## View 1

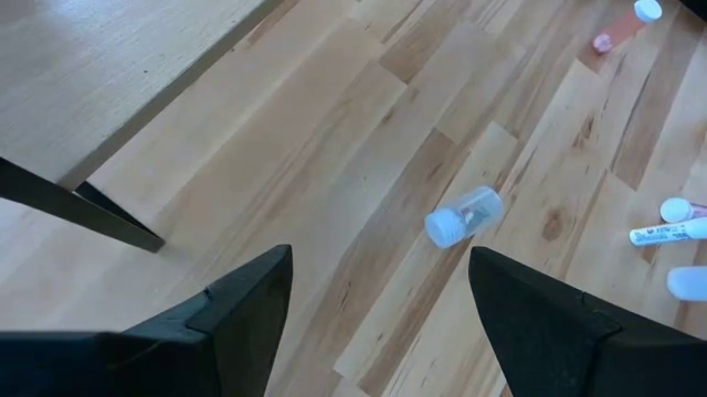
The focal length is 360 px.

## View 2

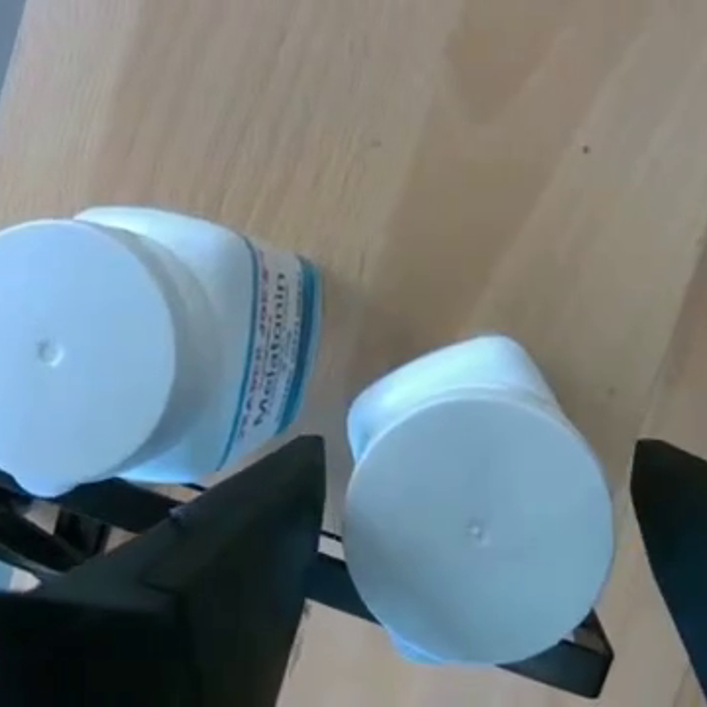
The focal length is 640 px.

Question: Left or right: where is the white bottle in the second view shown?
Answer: left

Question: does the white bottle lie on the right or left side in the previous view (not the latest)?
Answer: right

